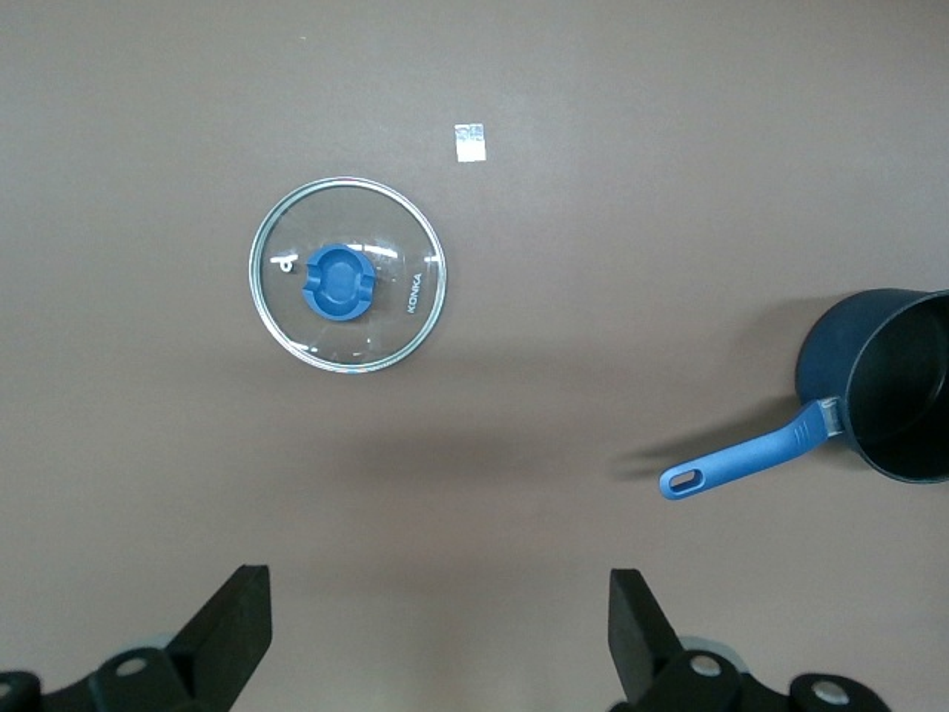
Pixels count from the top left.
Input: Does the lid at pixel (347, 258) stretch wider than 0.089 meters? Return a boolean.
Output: true
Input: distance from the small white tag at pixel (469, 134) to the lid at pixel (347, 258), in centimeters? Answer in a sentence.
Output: From the small white tag at pixel (469, 134) to the lid at pixel (347, 258) it is 15.2 centimeters.
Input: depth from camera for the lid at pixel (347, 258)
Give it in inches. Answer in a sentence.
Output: The depth of the lid at pixel (347, 258) is 18.2 inches.
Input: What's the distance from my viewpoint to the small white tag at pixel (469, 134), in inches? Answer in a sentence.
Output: The depth of the small white tag at pixel (469, 134) is 19.4 inches.
